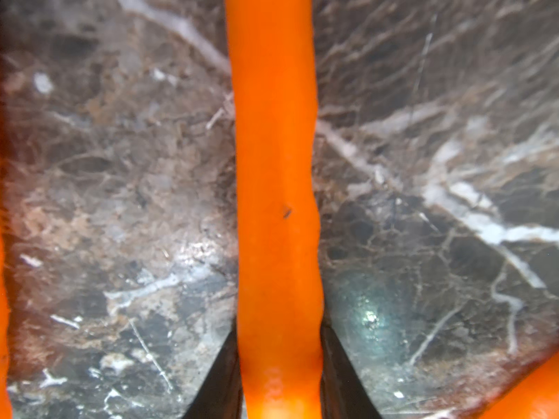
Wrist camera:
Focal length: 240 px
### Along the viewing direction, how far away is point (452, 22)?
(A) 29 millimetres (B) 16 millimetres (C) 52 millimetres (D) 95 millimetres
C

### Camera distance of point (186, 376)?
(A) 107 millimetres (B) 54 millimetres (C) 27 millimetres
A

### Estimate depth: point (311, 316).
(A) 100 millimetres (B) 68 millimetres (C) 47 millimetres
B

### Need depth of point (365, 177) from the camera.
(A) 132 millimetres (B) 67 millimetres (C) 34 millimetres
B

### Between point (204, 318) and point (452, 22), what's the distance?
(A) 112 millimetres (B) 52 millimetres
A

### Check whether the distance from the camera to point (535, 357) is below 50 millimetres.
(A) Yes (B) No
B

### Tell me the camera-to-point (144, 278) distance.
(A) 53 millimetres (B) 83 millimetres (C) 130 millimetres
B

